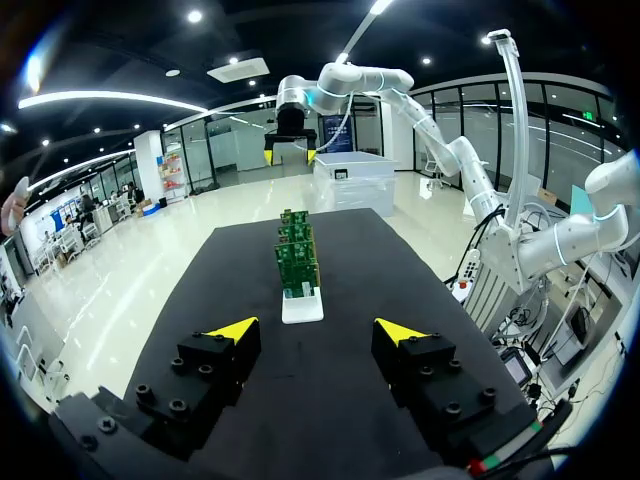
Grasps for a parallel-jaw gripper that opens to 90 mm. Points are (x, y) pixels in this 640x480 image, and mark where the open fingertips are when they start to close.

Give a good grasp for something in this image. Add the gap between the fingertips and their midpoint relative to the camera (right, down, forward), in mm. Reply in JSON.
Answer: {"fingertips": [[271, 261], [319, 251]], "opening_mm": 84, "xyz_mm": [-46, 22, 360]}

